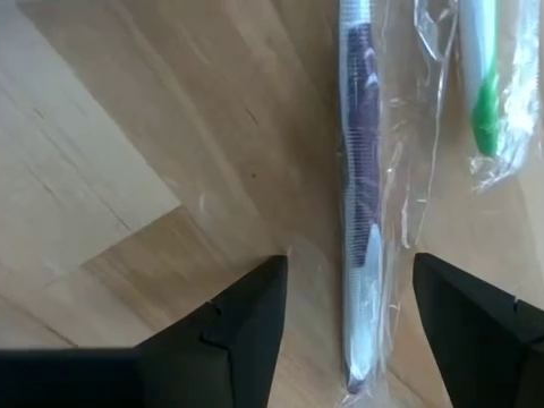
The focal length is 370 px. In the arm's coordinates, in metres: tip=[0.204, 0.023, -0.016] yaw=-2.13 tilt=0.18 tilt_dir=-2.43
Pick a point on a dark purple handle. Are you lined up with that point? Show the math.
Dark purple handle: pixel (356, 194)
Spot straight below the gripper: (357, 266)
Error right in the picture ~ -0.003 m
Error up in the picture ~ 0.026 m
Picture right, in the arm's axes = (cos(yaw), sin(yaw)) = (cos(-2.13), sin(-2.13)) = (-0.531, -0.848)
Picture up, in the arm's axes = (-sin(yaw), cos(yaw)) = (0.848, -0.531)
Move = error right * picture right + error up * picture up = -0.003 * (-0.531, -0.848) + 0.026 * (0.848, -0.531) = (0.024, -0.011) m
New position = tip + move = (0.204, 0.023) + (0.024, -0.011) = (0.228, 0.012) m
Distance to move = sqrt(0.024**2 + (-0.011)**2) = 0.026 m
Lined up (within 0.02 m)? 0.026 >= 0.02, so no
